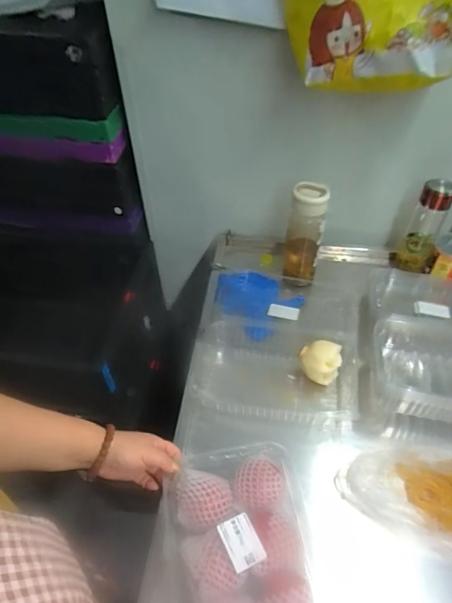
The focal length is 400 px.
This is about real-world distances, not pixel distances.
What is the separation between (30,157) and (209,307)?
46.7 centimetres

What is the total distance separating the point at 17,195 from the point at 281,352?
0.679m

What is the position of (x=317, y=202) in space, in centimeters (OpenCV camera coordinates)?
(17.1, -16.5, 77.2)

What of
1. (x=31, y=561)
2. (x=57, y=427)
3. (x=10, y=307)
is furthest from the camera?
(x=10, y=307)

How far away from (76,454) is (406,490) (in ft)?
1.524

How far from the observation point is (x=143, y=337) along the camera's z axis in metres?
1.165

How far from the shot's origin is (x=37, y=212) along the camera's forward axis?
39.31 inches

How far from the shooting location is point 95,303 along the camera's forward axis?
1135 millimetres

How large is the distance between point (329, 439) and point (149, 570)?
33.6cm

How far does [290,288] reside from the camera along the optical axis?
2.888 feet

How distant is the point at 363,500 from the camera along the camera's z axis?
0.528m

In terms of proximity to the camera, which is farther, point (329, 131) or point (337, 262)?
point (337, 262)

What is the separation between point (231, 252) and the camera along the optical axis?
0.992 meters

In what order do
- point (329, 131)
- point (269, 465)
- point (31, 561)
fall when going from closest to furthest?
point (31, 561) < point (269, 465) < point (329, 131)

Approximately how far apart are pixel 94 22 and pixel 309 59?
1.364ft

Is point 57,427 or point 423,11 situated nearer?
point 57,427

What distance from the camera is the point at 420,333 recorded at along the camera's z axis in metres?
0.706

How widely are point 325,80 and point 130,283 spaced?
2.083ft

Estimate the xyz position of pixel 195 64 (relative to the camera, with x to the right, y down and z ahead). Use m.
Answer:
(-0.048, -0.397, 0.814)

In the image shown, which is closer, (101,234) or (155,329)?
(101,234)

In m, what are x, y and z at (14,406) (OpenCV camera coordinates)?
(-0.233, 0.123, 0.444)

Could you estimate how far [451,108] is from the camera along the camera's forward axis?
747mm

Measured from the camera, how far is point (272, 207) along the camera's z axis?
0.985 m
